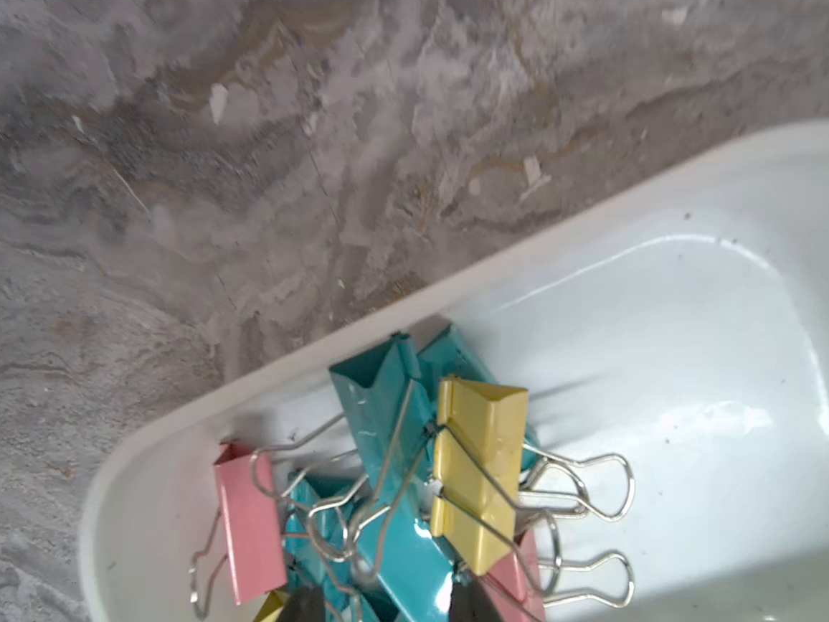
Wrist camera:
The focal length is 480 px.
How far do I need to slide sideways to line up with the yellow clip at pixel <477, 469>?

26 millimetres right.

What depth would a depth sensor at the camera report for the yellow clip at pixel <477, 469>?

140 millimetres.

